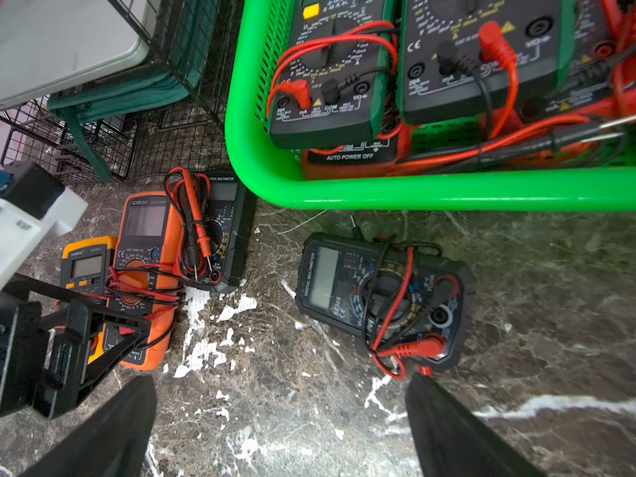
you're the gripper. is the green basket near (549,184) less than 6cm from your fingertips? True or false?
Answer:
false
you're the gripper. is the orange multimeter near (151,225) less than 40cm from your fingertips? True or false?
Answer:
true
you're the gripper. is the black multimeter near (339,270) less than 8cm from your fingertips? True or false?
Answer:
false
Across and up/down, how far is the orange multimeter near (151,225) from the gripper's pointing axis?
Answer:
left by 13.9cm; down by 2.8cm
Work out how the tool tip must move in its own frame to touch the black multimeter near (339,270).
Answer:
right by 4.4cm; down by 2.3cm; forward by 10.9cm
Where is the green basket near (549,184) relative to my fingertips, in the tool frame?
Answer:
right by 11.5cm; up by 5.6cm; forward by 5.1cm
